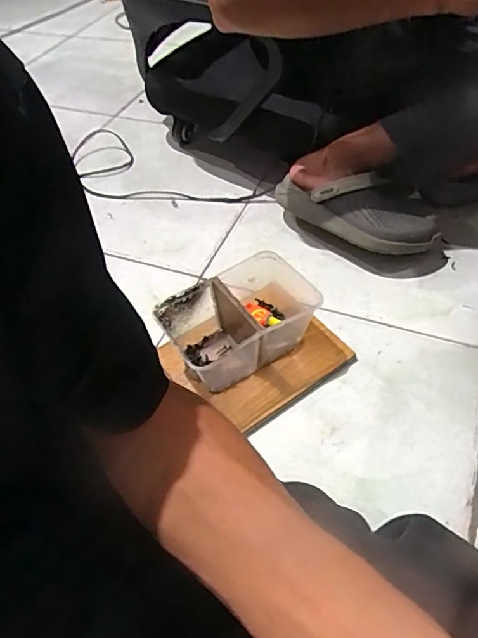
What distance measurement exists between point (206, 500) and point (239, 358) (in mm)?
328

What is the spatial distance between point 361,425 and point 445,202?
0.419 metres

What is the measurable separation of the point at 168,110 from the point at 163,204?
0.180 metres

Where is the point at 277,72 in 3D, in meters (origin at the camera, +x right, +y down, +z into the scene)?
(0.055, -0.345, 0.673)

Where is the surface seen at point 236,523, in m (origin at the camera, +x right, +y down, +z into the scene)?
(-0.001, 0.102, 0.239)

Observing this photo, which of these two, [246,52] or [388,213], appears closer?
[388,213]

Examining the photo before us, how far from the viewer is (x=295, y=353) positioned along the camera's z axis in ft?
1.950

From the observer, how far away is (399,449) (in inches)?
20.54

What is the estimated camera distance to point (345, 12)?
539 millimetres

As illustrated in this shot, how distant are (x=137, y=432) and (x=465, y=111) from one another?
2.144 feet

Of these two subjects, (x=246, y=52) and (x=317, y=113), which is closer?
(x=317, y=113)

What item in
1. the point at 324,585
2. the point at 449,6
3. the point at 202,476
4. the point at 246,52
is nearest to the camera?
the point at 324,585

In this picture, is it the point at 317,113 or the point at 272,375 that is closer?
the point at 272,375

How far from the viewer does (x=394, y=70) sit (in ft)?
2.225

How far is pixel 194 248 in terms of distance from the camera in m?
0.738

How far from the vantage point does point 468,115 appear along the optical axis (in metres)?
0.685

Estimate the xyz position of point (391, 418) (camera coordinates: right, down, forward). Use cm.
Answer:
(17.2, 11.3, 54.3)

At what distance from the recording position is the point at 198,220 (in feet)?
2.594

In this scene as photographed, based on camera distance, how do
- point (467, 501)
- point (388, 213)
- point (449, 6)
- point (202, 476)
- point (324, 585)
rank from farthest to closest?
point (388, 213) > point (449, 6) > point (467, 501) > point (202, 476) > point (324, 585)

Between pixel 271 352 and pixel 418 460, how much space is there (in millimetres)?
199

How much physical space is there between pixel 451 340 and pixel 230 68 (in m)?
0.561

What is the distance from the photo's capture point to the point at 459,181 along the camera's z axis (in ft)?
2.370

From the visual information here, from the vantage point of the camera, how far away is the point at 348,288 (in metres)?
0.672
